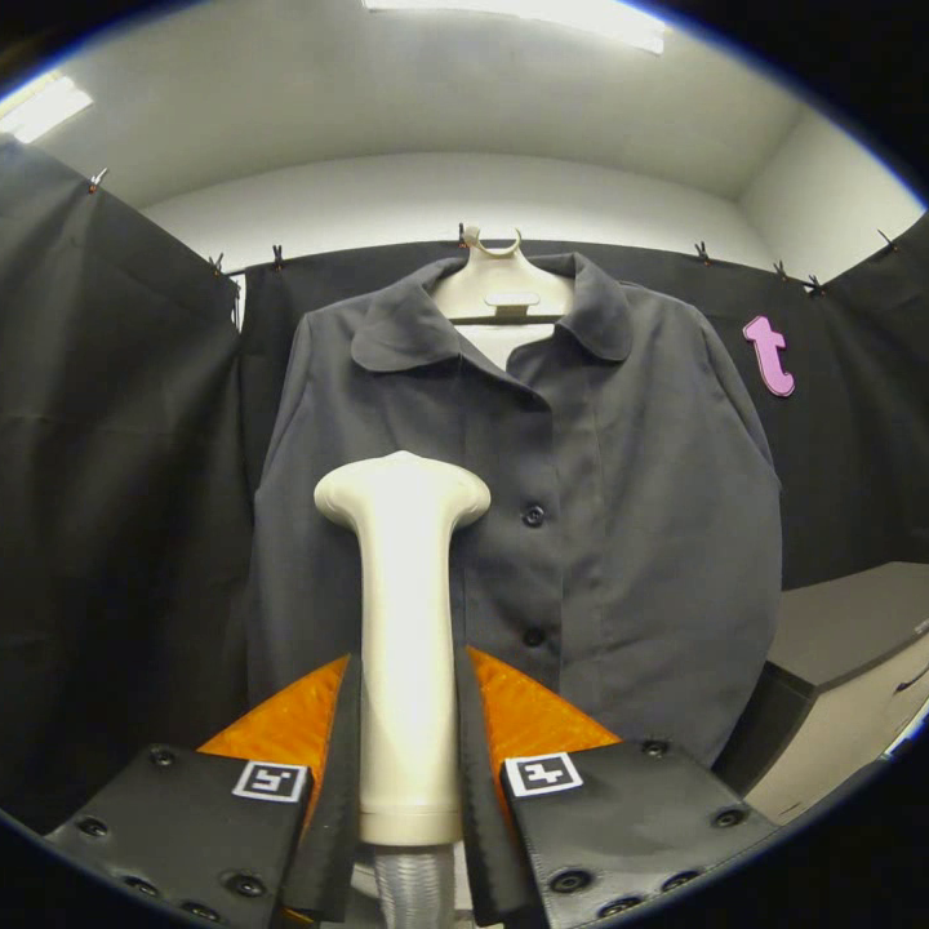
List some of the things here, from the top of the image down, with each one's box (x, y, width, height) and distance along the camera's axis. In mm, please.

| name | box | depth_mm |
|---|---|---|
| white clothes hanger | [431, 226, 143, 99] | 366 |
| dark gray jacket | [245, 253, 537, 511] | 280 |

